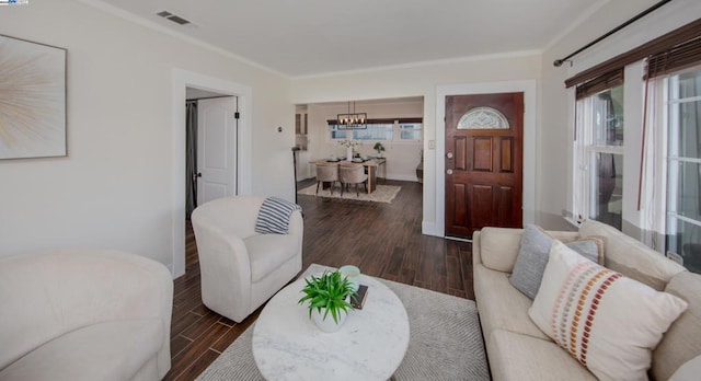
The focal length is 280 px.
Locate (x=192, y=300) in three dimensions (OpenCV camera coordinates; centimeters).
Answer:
(-137, 95, 245)

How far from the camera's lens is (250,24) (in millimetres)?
2740

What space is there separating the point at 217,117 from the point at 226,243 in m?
2.50

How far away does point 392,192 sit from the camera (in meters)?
7.51

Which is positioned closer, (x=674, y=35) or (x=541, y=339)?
(x=541, y=339)

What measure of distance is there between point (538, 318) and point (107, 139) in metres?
3.27

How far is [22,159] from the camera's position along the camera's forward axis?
1.90 meters

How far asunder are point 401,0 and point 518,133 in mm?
2348

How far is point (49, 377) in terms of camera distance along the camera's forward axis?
1114 mm

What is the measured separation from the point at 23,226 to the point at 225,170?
2114 mm

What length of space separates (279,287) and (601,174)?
119 inches

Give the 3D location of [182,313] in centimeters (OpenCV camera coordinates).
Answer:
(-133, 98, 225)

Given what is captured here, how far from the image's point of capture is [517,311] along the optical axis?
1538mm

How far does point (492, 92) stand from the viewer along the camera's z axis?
12.1ft

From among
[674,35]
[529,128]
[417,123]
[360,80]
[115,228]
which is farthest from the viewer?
[417,123]

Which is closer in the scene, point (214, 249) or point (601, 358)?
point (601, 358)

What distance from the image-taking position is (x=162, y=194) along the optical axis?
2.81 metres

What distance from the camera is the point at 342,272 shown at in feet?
5.80

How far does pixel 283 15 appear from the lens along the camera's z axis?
2549 mm

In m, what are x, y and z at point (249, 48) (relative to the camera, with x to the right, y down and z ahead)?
(-1.21, -1.70, 3.40)

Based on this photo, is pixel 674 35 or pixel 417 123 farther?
pixel 417 123

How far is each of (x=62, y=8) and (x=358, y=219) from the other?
13.5 ft

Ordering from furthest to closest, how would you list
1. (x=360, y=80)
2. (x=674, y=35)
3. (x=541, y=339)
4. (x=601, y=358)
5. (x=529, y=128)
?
1. (x=360, y=80)
2. (x=529, y=128)
3. (x=674, y=35)
4. (x=541, y=339)
5. (x=601, y=358)
